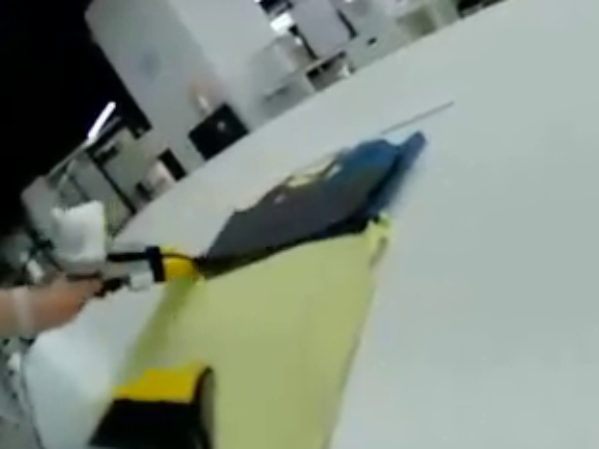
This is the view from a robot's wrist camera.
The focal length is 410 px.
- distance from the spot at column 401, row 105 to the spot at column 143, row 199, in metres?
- 6.246 m
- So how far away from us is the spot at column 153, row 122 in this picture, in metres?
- 3.389 m
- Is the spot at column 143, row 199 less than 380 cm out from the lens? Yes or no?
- no
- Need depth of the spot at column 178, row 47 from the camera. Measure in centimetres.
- 284.1 cm
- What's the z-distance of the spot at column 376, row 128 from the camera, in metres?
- 0.574 m
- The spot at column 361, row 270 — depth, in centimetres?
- 30.4 cm
